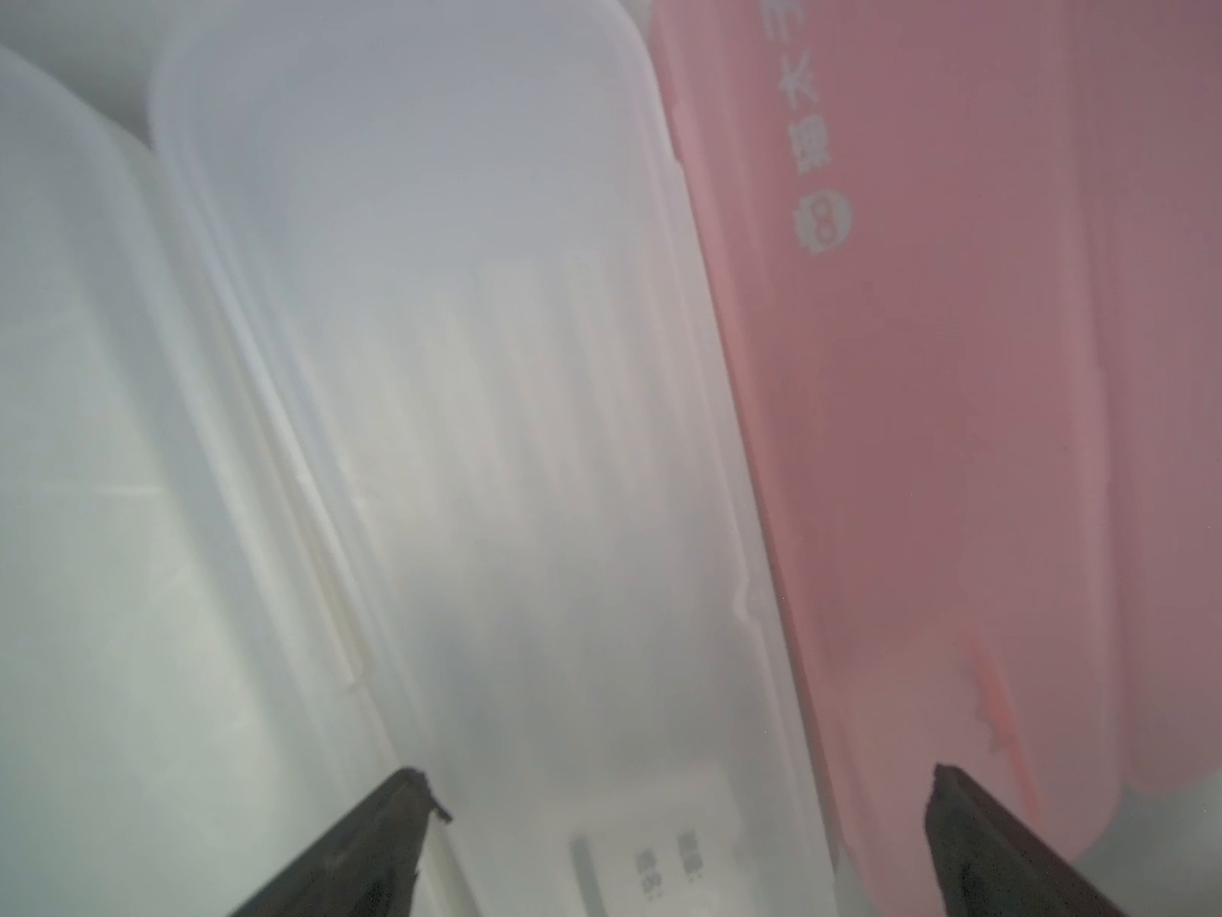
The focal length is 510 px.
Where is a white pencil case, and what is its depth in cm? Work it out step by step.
Pixel: (447, 398)
Edges: (333, 518), (731, 401)
Apparent size = sqrt((731 - 333)**2 + (518 - 401)**2) = 415 px
Real size ~ 8.0 cm
Depth = focal length * real size / apparent size = 510 * 8.0 / 415 = 9.8 cm
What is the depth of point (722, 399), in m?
0.106
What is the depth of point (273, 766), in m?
0.102
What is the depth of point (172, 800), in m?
0.100
